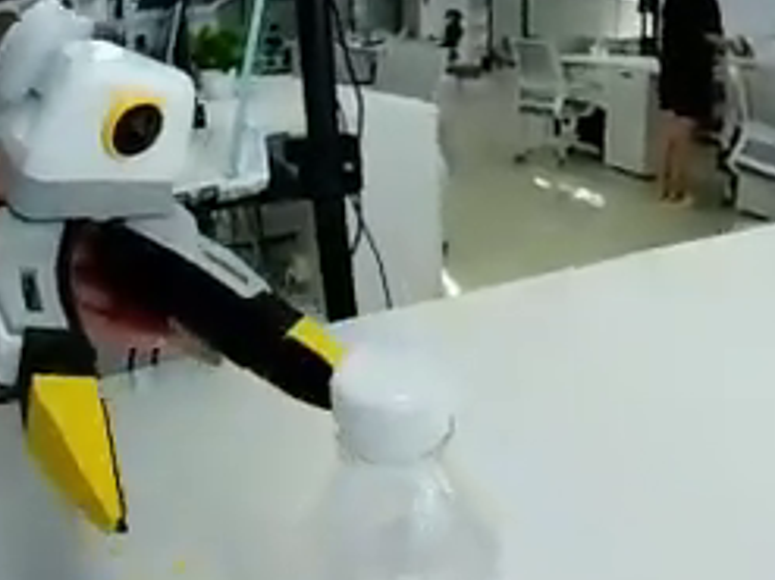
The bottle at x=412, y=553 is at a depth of 17.5 cm.
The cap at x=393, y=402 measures 3.0 cm across.
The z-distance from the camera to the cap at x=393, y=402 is 16.3 cm.
